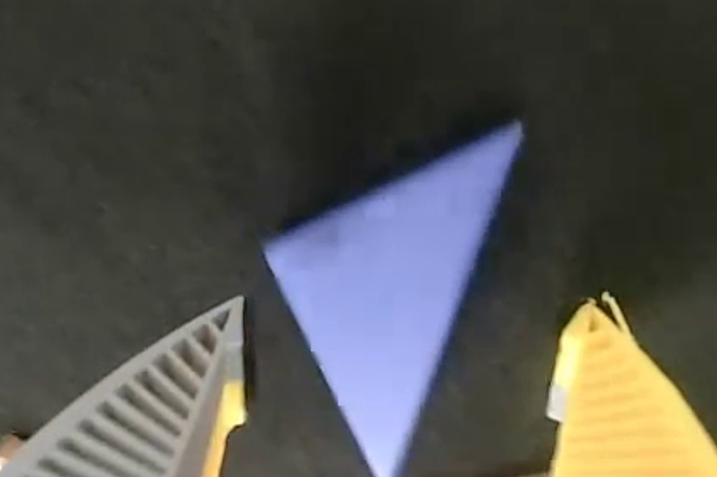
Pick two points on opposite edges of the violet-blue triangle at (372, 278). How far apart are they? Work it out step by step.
Actual size ≈ 3.5 cm
Edge pixels: (269, 241), (459, 310)
Size in pixels = √((459 - 269)² + (310 - 241)²) = 202 px
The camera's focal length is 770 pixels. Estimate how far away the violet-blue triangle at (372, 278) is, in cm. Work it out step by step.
Distance from the camera = focal length · actual size / size in pixels = 770 · 3.5 / 202 = 13.3 cm
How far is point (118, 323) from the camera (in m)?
0.146
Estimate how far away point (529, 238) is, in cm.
12.5
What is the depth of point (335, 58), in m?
0.121
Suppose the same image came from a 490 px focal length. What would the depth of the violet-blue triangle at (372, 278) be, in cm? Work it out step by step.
Distance from the camera = focal length · actual size / size in pixels = 490 · 3.5 / 202 = 8.5 cm
